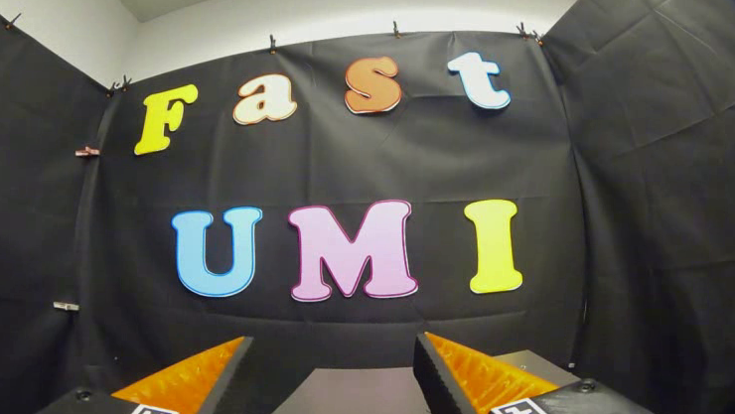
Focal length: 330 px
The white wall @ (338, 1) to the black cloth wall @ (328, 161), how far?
49.1 inches
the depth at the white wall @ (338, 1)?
57.6 inches
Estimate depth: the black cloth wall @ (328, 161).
38.6 inches
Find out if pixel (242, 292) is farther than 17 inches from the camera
yes
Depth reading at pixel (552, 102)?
39.6 inches
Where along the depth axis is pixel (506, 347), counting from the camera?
31.1 inches
